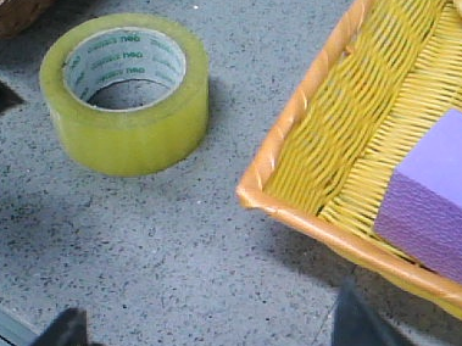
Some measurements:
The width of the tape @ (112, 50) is 10.4 cm.
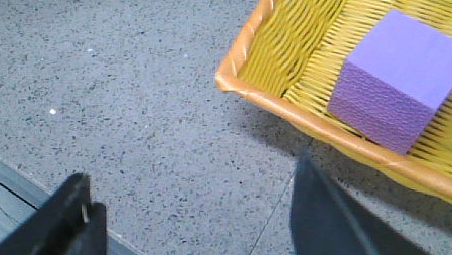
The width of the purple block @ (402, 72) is 5.8 cm.
